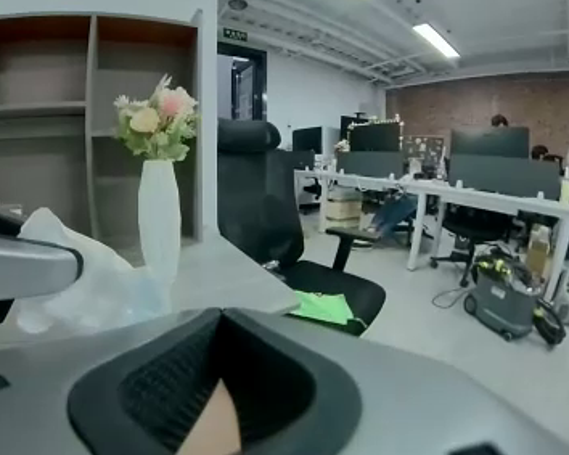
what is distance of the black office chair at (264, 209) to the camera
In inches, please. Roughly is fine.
Its depth is about 44 in.

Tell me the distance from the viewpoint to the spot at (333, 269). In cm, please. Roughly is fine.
It's roughly 113 cm from the lens.

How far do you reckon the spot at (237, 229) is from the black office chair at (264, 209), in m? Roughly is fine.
Around 0.16 m, point to point.

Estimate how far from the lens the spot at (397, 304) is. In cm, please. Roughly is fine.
Approximately 176 cm.

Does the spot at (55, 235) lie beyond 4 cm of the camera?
yes

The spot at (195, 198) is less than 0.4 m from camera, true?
no

